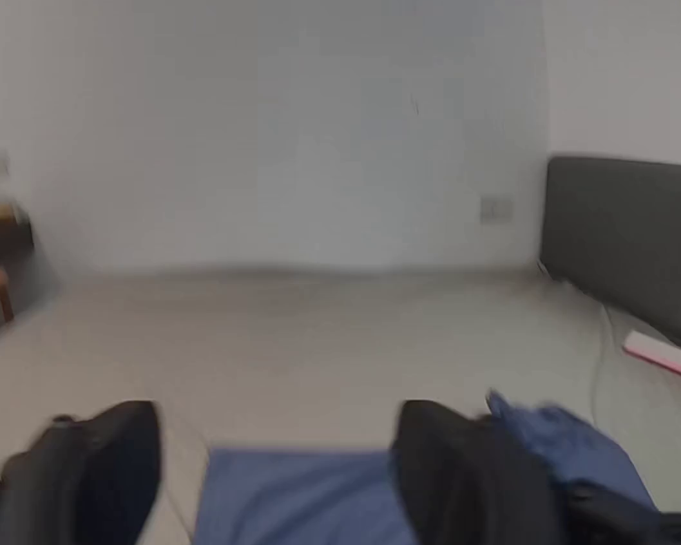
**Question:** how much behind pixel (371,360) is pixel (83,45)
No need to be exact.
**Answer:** 6 in

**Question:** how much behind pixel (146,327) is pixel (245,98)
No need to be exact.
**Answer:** 11 in

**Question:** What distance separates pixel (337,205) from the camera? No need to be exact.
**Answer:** 55 in

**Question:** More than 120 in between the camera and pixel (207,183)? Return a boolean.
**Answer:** false

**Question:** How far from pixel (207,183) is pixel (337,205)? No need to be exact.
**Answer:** 20 in

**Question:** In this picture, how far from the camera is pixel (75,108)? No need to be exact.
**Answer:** 42 in

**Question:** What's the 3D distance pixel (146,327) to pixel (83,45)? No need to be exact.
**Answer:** 46 in

